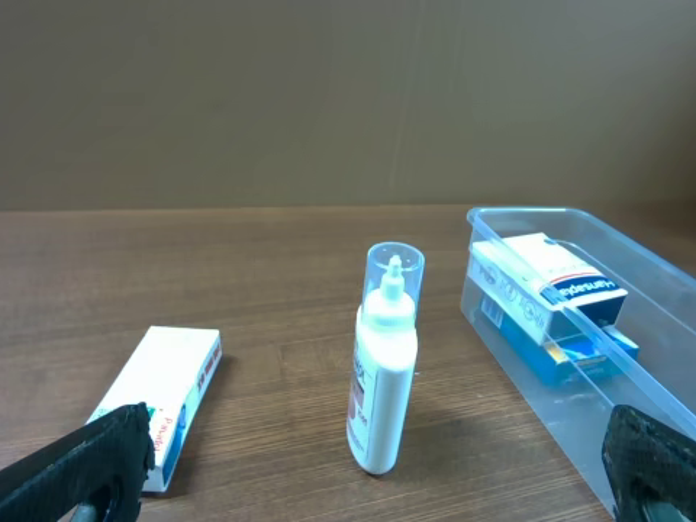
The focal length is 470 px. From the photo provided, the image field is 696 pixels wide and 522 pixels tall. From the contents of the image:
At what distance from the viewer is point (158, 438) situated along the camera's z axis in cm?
26.5

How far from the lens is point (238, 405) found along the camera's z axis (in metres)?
0.327

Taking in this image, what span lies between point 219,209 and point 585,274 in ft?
1.433

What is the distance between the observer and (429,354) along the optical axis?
1.281 ft

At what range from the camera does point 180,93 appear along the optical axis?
53.7cm

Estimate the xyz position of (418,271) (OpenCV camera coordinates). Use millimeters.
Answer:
(37, 6, 242)

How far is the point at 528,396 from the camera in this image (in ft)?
1.137

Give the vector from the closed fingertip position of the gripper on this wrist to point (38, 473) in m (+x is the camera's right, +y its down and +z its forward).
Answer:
(-0.049, -0.004, -0.026)

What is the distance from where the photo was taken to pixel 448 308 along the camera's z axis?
1.486 feet

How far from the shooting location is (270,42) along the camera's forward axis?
0.532 metres

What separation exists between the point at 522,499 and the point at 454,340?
153mm

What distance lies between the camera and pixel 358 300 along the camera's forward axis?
1.487ft

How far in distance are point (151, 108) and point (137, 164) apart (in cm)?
7.0

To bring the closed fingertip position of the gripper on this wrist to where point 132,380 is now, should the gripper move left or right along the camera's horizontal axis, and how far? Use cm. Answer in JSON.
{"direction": "left", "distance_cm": 14.0}

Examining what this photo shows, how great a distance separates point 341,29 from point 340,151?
145 millimetres

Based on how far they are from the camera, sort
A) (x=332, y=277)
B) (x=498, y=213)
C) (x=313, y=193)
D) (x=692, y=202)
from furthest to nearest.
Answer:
(x=692, y=202) → (x=313, y=193) → (x=332, y=277) → (x=498, y=213)

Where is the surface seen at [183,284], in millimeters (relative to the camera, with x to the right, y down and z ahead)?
(-153, 23, 453)

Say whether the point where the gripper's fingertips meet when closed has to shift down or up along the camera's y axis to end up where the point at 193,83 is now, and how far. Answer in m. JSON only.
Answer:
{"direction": "up", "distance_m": 0.231}

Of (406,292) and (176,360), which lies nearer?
(406,292)

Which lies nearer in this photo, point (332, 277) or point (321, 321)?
point (321, 321)

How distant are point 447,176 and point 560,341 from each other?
0.406 m

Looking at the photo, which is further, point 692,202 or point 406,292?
point 692,202

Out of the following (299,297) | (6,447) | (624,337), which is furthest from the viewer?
(299,297)

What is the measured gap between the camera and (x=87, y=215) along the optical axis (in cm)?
56.6

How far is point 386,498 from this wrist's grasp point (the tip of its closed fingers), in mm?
207

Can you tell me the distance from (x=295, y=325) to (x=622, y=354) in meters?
0.255

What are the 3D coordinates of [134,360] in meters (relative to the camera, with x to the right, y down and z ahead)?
(-0.141, 0.066, 0.321)
